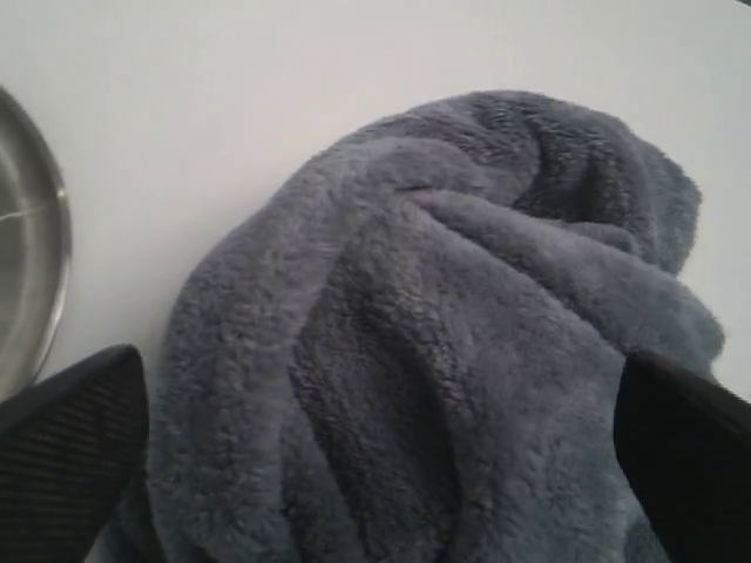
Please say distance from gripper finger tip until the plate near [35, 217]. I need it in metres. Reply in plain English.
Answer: The gap from the gripper tips to the plate near [35, 217] is around 0.218 m.
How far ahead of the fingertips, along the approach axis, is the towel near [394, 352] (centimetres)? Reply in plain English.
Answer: Measured along the approach axis, the fingertips are short of the towel near [394, 352] by 4.6 cm.
